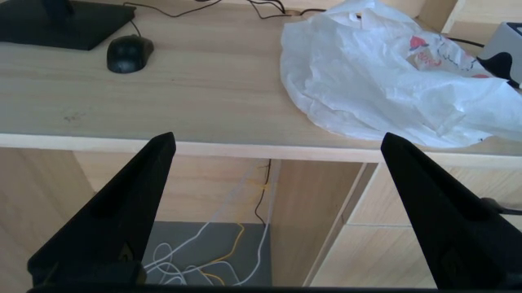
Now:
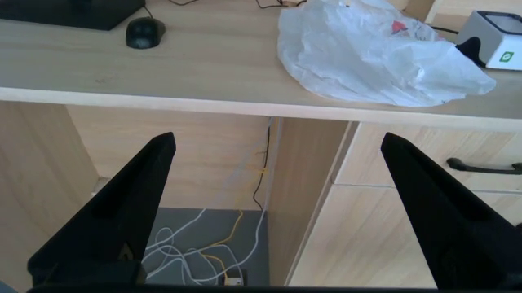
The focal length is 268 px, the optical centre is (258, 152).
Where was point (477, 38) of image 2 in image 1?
[508, 54]
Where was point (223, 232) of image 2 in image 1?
[224, 248]
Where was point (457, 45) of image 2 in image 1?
[483, 61]
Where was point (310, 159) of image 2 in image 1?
[317, 186]
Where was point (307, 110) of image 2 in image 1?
[317, 154]
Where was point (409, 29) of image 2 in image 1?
[430, 45]
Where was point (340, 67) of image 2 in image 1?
[357, 102]
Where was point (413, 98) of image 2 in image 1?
[446, 138]
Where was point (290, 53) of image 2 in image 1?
[295, 78]
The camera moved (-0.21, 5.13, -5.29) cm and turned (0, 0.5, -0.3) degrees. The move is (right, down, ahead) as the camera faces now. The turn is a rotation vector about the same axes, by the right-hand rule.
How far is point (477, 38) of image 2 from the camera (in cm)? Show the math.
Same point in image 1: (508, 54)
Lens distortion: small
Corrected for the turn = (508, 54) rotated by (0, -0.5, 0.3) degrees = (504, 56)
Parallax in x = 504 - 477 = 27 px
Pixels from centre = 504 - 258 = 246 px
Depth = (focal length * move right - pixels from centre * move ahead) / parallax = (268 * (-0.21) - 246 * (-5.29)) / 27 = (-56.28 - (-1301.34)) / 27 = 1245.06 / 27 = 46.1 cm
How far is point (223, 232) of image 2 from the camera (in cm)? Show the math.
Same point in image 1: (224, 248)
Lens distortion: small
Corrected for the turn = (224, 248) rotated by (0, -0.5, 0.3) degrees = (221, 248)
Parallax in y = 248 - 232 = 16 px
Pixels from centre = 248 - 152 = 96 px
Depth = (focal length * move down - pixels from centre * move ahead) / parallax = (268 * 5.13 - 96 * (-5.29)) / 16 = (1374.84 - (-507.84)) / 16 = 1882.68 / 16 = 117.7 cm
